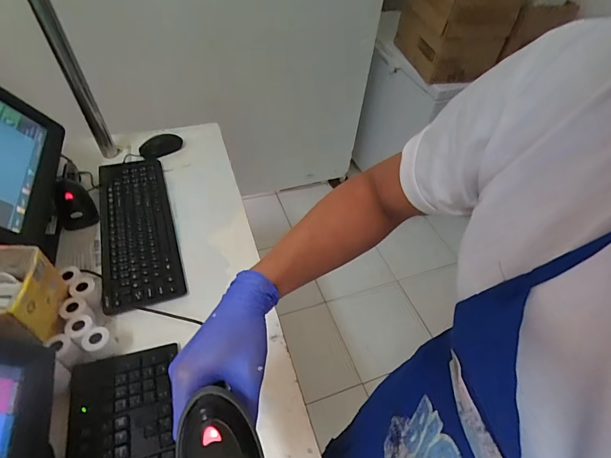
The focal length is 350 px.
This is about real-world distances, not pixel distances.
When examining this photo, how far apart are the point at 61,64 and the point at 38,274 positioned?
1.433 feet

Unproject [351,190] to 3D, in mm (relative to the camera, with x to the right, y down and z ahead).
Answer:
(55, -47, 425)

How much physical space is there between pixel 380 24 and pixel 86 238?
5.022 feet

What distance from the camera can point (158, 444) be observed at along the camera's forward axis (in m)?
0.48

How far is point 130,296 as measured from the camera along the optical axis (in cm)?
61.0

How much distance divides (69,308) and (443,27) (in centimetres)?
150.0

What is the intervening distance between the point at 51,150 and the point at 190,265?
1.275ft

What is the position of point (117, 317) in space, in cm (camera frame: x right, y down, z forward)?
(-31.7, 14.9, 59.5)

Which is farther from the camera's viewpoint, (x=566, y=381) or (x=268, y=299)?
(x=268, y=299)

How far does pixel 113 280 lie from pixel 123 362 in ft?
0.50

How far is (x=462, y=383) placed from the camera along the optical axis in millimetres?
287

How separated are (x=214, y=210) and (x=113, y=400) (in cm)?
37.4

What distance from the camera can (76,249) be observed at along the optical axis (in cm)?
69.0

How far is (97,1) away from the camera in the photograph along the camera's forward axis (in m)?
0.65

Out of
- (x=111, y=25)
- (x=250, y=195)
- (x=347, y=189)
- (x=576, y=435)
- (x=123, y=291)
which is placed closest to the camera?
(x=576, y=435)

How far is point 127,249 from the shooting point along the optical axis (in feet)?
2.19

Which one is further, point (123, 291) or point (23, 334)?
point (123, 291)

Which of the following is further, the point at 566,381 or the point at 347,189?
the point at 347,189

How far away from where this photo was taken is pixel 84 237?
2.298 ft

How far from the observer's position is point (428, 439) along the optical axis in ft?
1.12

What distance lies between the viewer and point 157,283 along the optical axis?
63.2 centimetres

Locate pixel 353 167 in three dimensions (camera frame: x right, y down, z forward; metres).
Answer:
(0.299, -0.378, 2.181)

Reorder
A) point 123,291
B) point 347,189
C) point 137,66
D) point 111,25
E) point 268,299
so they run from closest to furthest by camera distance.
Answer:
point 268,299
point 347,189
point 123,291
point 111,25
point 137,66
